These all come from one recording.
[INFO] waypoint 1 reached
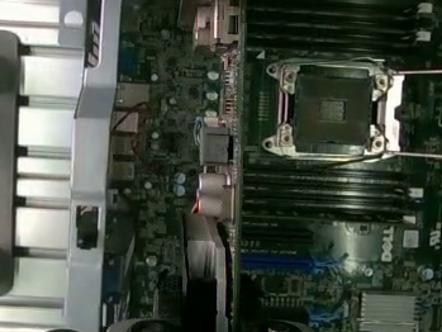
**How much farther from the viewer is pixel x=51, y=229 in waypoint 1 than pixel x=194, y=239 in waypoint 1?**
24.6 cm.

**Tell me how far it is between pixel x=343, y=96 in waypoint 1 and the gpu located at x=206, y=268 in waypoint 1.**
27.4 cm.

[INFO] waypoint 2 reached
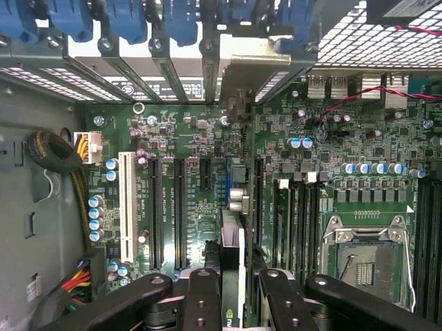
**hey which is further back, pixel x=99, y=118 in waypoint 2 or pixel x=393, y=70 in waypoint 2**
Pixel x=99, y=118 in waypoint 2.

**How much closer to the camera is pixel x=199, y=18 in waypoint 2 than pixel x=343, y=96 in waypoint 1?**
27.8 cm.

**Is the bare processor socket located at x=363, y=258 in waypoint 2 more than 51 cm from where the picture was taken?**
No.

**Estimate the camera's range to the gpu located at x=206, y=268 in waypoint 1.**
13.7 cm.

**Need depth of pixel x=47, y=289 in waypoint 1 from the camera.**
39.1 cm.

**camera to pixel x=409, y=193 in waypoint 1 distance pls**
37.9 cm.

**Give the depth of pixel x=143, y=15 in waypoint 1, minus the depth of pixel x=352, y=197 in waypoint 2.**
14.4 cm.

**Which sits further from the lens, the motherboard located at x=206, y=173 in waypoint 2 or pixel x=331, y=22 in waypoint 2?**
The motherboard located at x=206, y=173 in waypoint 2.

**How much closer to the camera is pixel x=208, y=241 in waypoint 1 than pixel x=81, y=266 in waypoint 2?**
5.4 cm.

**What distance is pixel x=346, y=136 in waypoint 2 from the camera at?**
22.3 cm.

